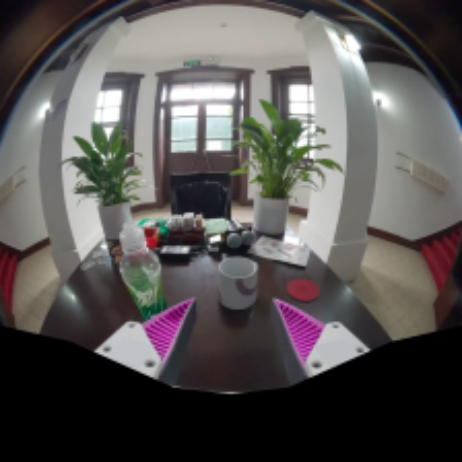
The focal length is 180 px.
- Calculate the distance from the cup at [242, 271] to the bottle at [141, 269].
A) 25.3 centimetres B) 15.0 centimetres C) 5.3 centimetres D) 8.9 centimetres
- A
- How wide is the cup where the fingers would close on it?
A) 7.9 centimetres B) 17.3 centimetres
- A
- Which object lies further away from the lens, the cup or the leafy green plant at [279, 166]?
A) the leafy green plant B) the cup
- A
